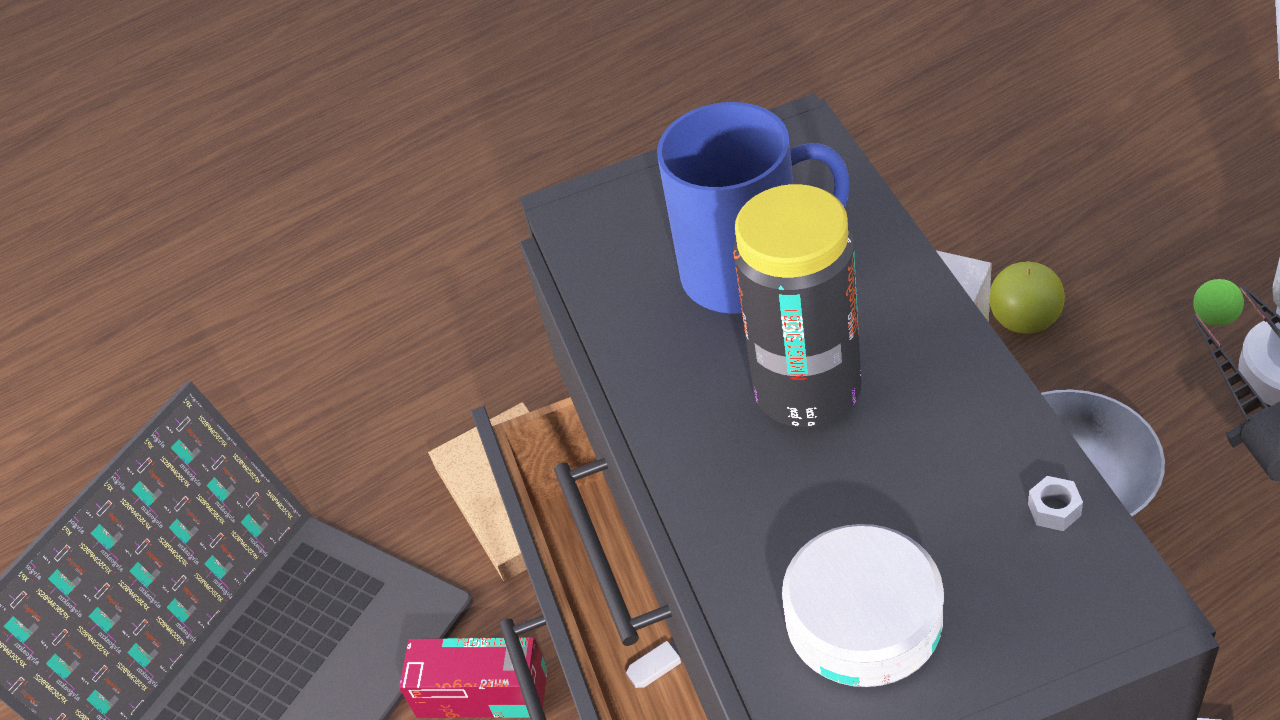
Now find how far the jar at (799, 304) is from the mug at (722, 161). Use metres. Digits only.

0.20

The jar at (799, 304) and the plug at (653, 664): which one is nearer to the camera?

jar

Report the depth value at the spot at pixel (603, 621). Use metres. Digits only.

1.17

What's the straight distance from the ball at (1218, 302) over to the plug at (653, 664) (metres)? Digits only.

0.60

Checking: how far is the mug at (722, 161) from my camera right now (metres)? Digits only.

0.95

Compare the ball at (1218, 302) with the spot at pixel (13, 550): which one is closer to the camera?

ball at (1218, 302)

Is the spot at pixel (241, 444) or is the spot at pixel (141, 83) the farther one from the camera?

spot at pixel (141, 83)

